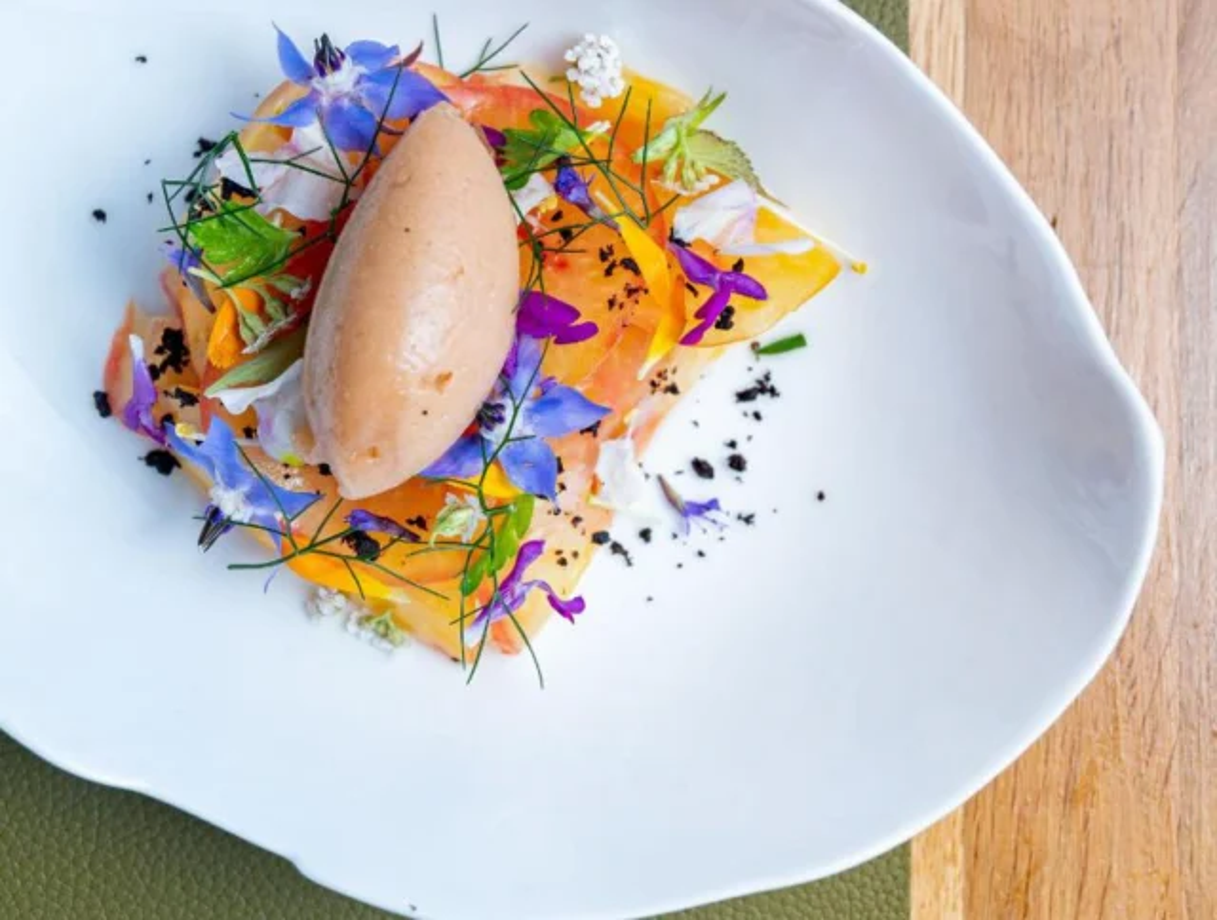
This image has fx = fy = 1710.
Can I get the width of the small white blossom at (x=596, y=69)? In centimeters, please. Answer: 0.8
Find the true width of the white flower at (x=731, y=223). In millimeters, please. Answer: 11
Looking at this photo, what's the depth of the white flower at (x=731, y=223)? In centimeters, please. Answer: 24.7
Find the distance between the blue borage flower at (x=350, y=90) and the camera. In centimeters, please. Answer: 23.8
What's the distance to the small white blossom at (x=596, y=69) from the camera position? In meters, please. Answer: 0.249
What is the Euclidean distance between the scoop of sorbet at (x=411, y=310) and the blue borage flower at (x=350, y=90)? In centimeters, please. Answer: 4.0
